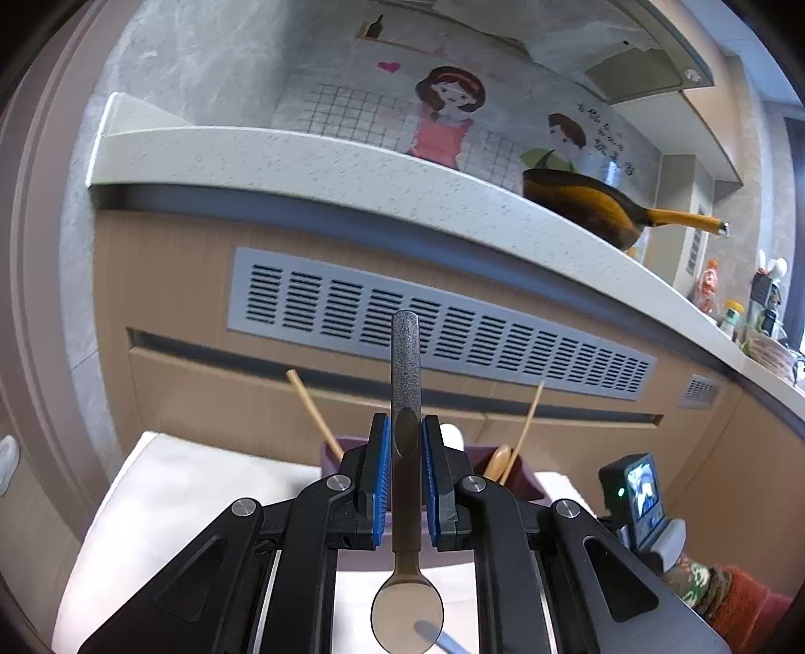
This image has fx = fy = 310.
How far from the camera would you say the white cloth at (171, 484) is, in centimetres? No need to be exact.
Roughly 22 cm from the viewpoint.
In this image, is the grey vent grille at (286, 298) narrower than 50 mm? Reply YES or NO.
NO.
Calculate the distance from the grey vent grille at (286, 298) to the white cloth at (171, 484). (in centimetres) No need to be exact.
Just about 23 cm.
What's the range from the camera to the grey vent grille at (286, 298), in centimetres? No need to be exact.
Around 27 cm.
